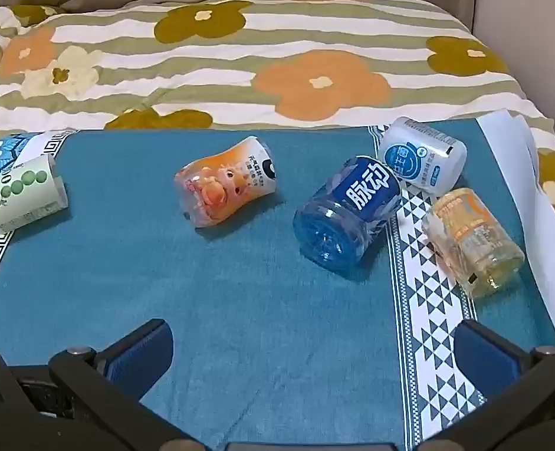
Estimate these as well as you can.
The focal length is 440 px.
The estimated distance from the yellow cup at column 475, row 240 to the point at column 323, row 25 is 932 millimetres.
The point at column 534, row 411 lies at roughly 58 millimetres from the camera.
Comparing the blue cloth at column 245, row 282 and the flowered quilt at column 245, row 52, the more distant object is the flowered quilt.
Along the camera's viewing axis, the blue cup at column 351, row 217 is 339 millimetres out.
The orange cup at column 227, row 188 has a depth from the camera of 383 millimetres.
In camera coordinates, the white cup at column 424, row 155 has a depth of 398 millimetres.
